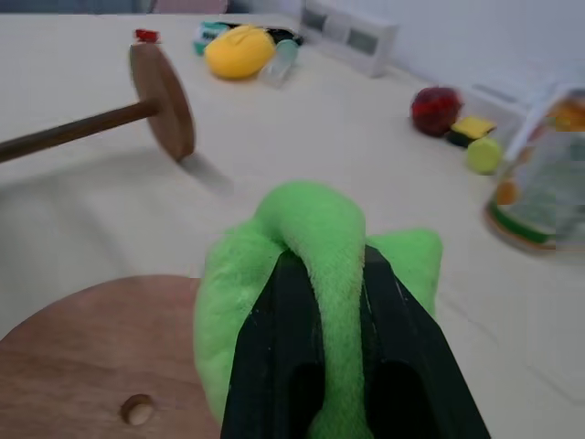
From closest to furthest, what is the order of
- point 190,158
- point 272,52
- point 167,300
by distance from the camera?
point 167,300
point 190,158
point 272,52

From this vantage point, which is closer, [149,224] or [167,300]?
[167,300]

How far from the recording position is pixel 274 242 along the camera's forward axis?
0.10m

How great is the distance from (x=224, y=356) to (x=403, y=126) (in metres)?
0.39

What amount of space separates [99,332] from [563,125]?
30.2 cm

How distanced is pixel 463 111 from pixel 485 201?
0.600 ft

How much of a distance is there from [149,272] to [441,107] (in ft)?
1.13

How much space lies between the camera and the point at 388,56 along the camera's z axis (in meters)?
0.52

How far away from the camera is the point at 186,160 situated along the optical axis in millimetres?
297

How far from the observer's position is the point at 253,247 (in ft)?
0.34

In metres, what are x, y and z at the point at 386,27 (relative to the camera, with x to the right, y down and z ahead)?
(0.134, -0.260, 0.489)

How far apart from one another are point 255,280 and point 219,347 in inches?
0.79

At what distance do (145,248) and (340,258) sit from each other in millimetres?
181

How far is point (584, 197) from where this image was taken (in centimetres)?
24.7

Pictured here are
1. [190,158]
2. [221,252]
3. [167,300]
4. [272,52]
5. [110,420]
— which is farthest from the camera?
[272,52]

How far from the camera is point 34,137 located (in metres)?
0.23

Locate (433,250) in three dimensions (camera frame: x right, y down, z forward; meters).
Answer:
(0.045, 0.010, 0.112)

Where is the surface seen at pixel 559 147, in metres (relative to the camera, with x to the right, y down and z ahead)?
(0.182, -0.047, 0.238)

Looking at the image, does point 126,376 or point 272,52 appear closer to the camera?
point 126,376

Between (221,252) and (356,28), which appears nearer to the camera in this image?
(221,252)

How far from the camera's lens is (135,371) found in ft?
0.51

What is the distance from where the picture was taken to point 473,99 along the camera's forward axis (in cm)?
45.5

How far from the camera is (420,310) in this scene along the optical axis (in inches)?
2.51
